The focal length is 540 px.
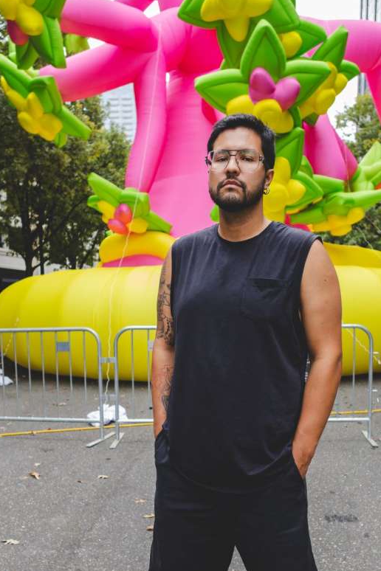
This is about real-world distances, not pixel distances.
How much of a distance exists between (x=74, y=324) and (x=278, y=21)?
549 cm

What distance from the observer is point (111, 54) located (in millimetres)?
10719

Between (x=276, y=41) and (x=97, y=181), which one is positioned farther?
(x=97, y=181)

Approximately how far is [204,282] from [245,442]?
587 mm

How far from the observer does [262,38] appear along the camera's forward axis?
7.61m

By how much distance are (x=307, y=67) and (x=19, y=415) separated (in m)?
6.41

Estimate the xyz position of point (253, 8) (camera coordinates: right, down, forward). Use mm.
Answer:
(875, -3739, 7842)

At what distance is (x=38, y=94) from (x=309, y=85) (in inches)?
170

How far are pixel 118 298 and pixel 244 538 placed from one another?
7198 millimetres

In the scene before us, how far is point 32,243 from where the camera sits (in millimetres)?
25970

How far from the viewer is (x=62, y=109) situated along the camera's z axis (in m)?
9.57

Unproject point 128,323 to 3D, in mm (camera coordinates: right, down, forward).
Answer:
(-994, 630, 8709)

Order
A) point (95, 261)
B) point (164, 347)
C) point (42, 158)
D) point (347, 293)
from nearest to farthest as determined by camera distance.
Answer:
point (164, 347), point (347, 293), point (42, 158), point (95, 261)

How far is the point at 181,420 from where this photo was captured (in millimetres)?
1951

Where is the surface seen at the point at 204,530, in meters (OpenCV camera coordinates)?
(0.05, 0.91, 1.91)

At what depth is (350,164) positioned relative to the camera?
12.4 m

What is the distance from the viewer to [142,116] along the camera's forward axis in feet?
34.8

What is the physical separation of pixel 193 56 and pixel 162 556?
36.6 ft

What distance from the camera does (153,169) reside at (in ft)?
33.7

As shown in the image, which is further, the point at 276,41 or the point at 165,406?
the point at 276,41

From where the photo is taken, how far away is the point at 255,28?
7855mm

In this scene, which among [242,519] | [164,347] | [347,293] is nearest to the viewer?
[242,519]

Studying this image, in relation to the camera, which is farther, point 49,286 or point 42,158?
point 42,158
